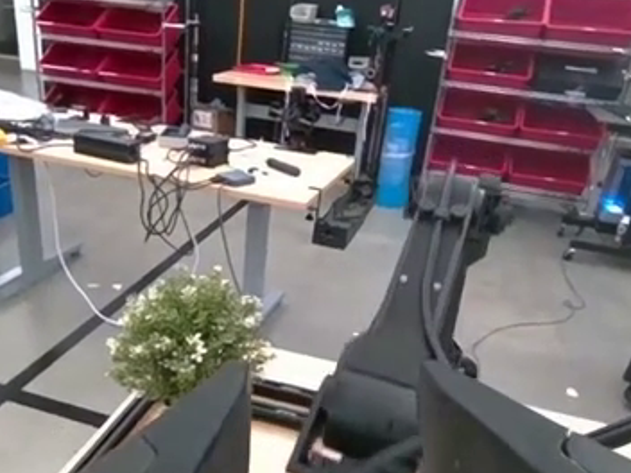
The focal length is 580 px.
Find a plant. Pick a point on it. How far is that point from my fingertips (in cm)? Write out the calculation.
Where the fingertips would meet: pixel (338, 391), depth ≈ 11.0 cm
Plant: pixel (190, 330), depth ≈ 67.7 cm
Ahead = object depth − fingertip depth = 67.7 − 11.0 = 56.7 cm
Right of the fingertips ≈ -11.9 cm
Down from the fingertips ≈ 2.8 cm
Total distance = √(ahead² + right² + down²) = √(56.7² + (-11.9)² + 2.8²) = 58.0 cm
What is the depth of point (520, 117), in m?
4.468
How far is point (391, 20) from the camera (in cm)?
449.9
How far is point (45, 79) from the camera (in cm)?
521.6
